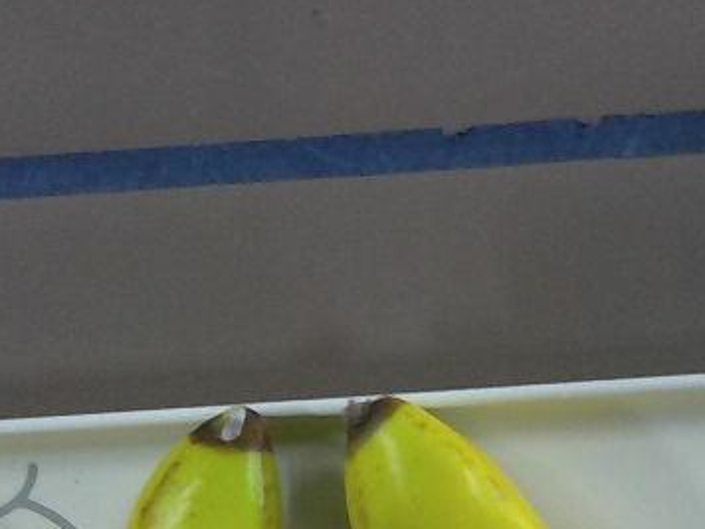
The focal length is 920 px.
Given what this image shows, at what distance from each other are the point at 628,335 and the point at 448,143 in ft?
0.199

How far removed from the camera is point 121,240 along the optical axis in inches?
8.61

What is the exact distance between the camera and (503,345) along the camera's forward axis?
0.212 metres

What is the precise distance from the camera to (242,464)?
0.608ft

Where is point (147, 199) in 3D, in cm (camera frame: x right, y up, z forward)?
(-4.8, 1.5, 21.9)

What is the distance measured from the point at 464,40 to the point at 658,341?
3.26 inches

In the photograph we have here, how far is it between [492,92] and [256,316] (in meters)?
0.076

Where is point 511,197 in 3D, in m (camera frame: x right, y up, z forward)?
(0.037, 0.016, 0.214)

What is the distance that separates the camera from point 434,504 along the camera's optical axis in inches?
7.14

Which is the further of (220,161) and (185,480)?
(220,161)

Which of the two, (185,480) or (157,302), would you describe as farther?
(157,302)

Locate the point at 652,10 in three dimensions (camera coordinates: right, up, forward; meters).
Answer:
(0.069, 0.058, 0.215)

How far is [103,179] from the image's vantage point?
0.722ft

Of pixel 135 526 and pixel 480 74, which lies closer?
pixel 135 526

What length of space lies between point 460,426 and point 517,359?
2.1 centimetres

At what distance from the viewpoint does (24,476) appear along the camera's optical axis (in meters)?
0.215

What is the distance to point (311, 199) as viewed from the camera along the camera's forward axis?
0.217 metres

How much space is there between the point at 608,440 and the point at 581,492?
13 mm

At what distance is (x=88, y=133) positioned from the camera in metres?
0.221

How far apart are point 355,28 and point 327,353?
0.250 feet

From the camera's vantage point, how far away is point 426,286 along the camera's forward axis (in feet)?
0.703
